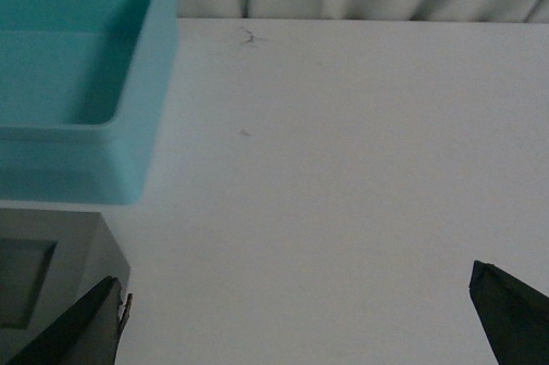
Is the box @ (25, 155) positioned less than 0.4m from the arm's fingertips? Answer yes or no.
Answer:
Yes.
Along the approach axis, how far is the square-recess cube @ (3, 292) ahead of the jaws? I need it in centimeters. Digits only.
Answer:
9.4
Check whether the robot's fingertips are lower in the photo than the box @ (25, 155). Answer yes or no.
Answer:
Yes.
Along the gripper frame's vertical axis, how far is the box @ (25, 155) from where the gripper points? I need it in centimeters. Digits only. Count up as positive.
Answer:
-5.9
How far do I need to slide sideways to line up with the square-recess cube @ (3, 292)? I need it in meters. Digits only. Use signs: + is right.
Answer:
-0.137
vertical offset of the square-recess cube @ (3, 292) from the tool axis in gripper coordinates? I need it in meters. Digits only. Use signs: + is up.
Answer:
-0.096
